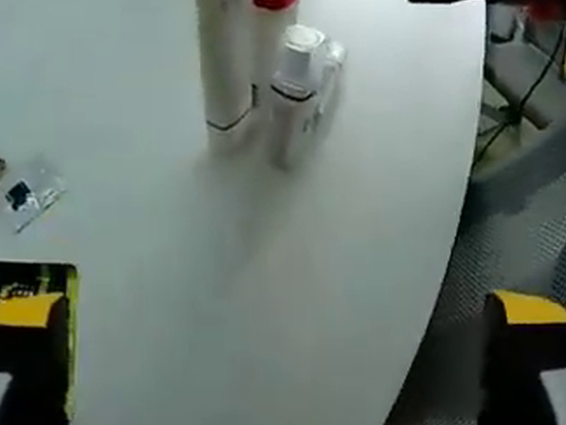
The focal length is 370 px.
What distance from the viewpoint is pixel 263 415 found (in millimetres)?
209

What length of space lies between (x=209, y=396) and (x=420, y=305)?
159 millimetres

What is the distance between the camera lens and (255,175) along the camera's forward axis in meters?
0.304

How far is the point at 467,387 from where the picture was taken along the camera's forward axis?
223 mm

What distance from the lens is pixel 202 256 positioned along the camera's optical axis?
0.860ft

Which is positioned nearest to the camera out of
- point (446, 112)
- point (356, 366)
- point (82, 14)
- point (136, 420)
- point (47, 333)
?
point (47, 333)

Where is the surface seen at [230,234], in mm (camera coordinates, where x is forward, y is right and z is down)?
(273, -39, 17)

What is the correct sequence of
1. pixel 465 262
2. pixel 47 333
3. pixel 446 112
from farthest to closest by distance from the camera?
pixel 446 112, pixel 465 262, pixel 47 333

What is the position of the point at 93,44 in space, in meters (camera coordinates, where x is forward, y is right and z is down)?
(0.382, -0.242, -0.203)

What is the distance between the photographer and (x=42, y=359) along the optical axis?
69 millimetres

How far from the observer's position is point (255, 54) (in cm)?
26.5

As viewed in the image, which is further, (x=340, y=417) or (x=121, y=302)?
(x=121, y=302)

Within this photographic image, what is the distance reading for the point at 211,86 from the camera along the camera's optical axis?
0.816 feet

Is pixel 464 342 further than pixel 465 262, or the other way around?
pixel 465 262

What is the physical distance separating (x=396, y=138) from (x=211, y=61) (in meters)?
0.197

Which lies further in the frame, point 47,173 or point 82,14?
point 82,14

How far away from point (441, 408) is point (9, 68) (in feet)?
1.876

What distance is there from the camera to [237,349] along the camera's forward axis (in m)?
0.231

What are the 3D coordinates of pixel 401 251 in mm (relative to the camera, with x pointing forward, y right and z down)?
(278, 92, 33)

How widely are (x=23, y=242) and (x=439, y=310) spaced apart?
0.333 metres

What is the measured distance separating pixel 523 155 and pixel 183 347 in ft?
1.019

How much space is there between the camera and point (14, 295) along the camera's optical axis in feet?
0.719

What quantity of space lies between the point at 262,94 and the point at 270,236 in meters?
0.123
